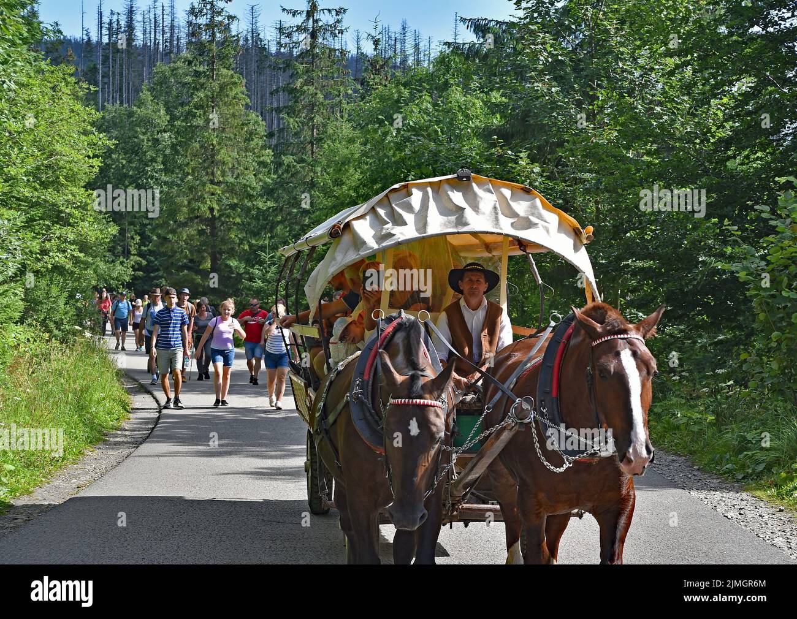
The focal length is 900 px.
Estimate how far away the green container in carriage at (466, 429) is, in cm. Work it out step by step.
Endpoints: (467, 413), (467, 453)
Real size ≈ 27.8 cm
Size in the image = 453 - 413 = 40 px
Distance from the camera = focal length * real size / size in the image = 900 * 27.8 / 40 = 625.5 cm
